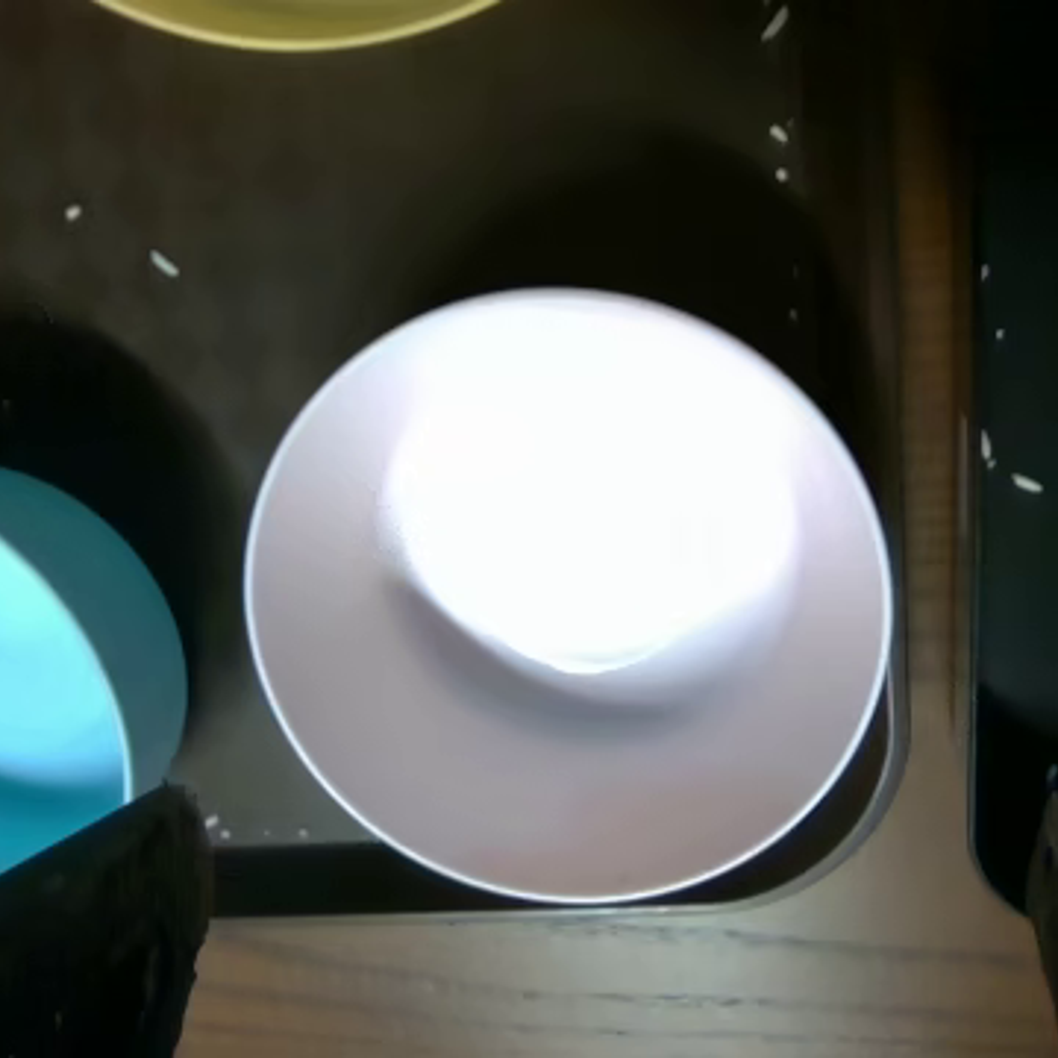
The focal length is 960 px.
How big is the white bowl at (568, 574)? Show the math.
Actual span ≈ 11.8 cm
Edges: (248, 596), (891, 596)
Span in the image = 891 - 248 = 643 px
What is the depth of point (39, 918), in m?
0.069
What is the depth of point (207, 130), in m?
0.203
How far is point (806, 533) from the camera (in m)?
0.202
